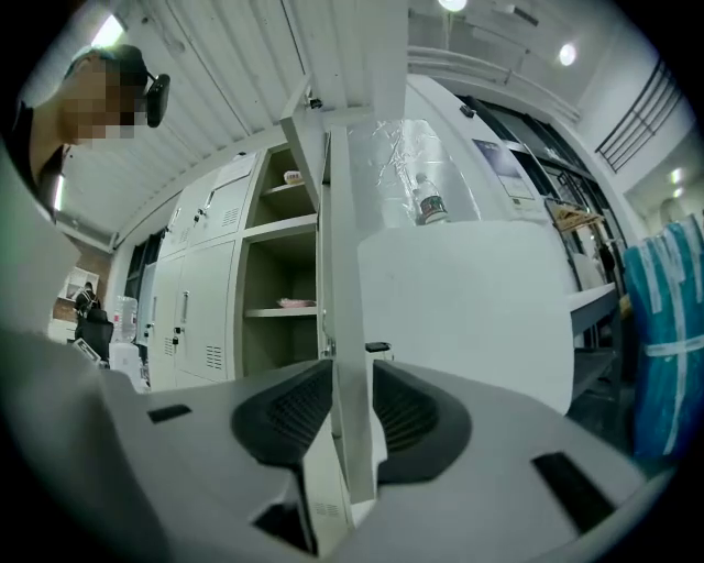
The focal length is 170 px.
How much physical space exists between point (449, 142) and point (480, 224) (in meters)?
1.391

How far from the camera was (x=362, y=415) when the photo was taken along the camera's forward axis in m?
0.101

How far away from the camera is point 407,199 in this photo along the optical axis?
1.497ft

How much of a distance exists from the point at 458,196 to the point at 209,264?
2.733ft

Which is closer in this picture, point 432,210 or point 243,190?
point 432,210

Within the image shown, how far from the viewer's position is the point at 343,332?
11.3cm

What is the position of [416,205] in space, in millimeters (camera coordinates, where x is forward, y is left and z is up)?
(442, -192, 213)

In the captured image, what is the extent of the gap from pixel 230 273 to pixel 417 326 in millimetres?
499

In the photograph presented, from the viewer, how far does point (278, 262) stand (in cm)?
66.5

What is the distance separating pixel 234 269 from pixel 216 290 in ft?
0.302

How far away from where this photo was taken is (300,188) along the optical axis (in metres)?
0.557

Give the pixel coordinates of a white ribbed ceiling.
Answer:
[219,78]

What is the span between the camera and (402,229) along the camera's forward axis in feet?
1.007

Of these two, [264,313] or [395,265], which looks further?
[264,313]

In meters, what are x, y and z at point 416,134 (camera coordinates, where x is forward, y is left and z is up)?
(0.548, -0.282, 0.615)

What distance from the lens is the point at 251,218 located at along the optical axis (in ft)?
1.592

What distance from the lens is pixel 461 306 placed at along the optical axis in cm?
25.7
